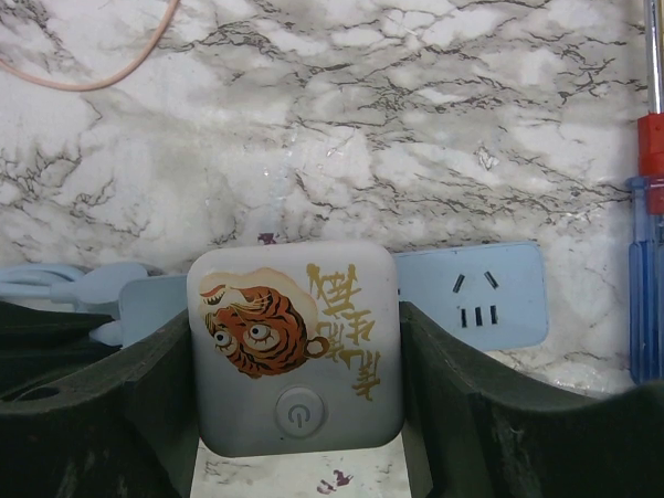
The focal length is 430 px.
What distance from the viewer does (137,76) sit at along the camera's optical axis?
0.769 feet

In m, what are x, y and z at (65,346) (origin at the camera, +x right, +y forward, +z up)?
(-0.104, 0.166, -0.038)

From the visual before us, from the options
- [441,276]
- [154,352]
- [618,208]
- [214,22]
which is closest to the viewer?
[154,352]

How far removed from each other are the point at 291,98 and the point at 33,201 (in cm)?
16.8

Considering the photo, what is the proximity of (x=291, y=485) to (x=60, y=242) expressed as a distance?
19.6 cm

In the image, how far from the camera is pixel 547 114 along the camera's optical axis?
19.8cm

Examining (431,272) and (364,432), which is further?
(431,272)

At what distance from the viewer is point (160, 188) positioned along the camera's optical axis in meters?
0.24

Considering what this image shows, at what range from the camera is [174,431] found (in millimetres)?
102

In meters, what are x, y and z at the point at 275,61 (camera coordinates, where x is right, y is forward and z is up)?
(-0.029, 0.219, 0.095)

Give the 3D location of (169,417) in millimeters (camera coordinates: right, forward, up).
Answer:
(-38, 100, -40)

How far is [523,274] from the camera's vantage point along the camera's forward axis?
0.17 m

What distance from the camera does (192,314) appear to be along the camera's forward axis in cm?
11.3

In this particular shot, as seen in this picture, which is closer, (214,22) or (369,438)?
(369,438)

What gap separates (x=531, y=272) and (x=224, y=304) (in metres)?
0.12

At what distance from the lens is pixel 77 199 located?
0.25 m

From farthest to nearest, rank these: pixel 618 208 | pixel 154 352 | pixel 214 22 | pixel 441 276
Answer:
pixel 214 22
pixel 618 208
pixel 441 276
pixel 154 352

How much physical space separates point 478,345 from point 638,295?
0.270 ft

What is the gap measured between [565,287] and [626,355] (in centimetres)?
4.2

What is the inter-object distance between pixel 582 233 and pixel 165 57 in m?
0.23

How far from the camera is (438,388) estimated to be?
0.10m

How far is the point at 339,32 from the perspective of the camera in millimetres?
212
